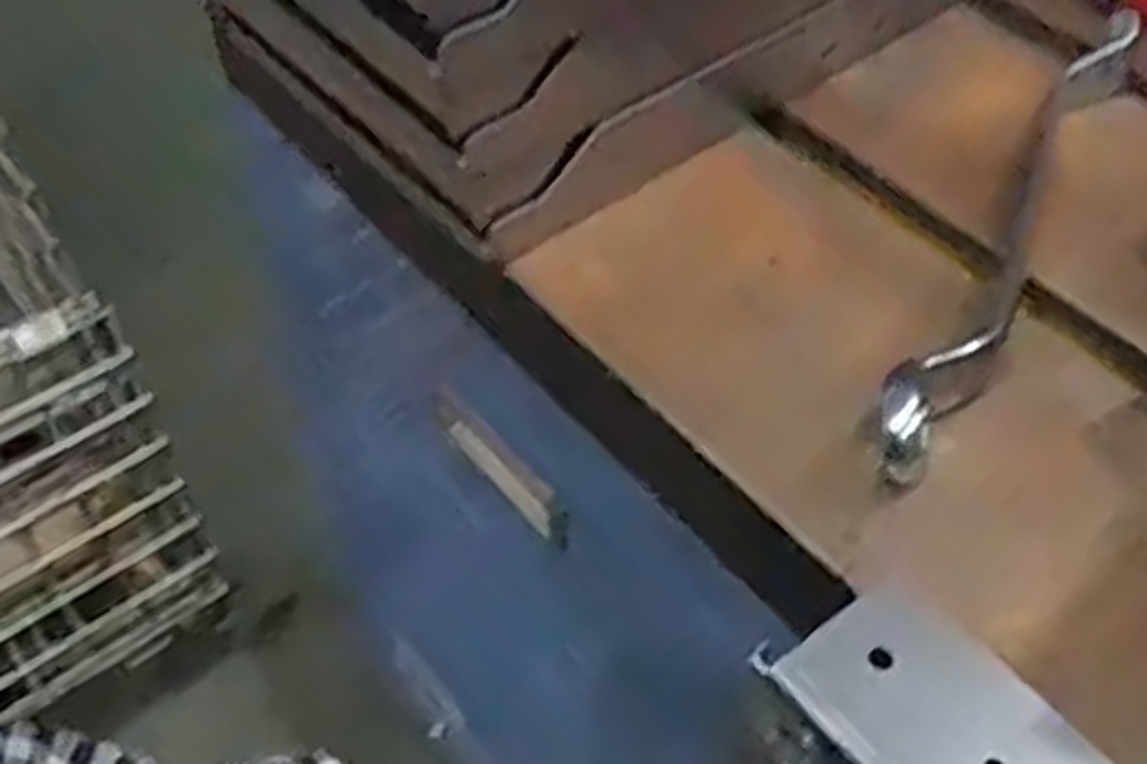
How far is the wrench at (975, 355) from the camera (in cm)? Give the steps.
Edge pixels: (1141, 20), (881, 477)
Actual size parallel to the image plane ≈ 21.0 cm
Size in the image = √((1141 - 881)² + (477 - 20)²) = 526 px
Focal length ≈ 1270 px
Depth = focal length · actual size / size in the image = 1270 · 21.0 / 526 = 50.7 cm
